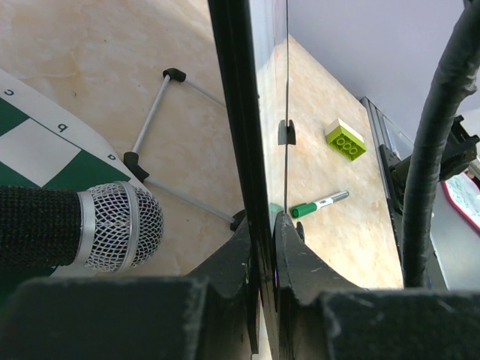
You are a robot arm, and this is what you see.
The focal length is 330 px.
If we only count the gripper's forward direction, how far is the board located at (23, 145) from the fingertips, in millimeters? 62 mm.
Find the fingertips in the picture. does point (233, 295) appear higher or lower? Lower.
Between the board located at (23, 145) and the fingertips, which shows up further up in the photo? The board located at (23, 145).
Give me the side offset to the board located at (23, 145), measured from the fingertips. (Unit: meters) 0.150 m to the left.
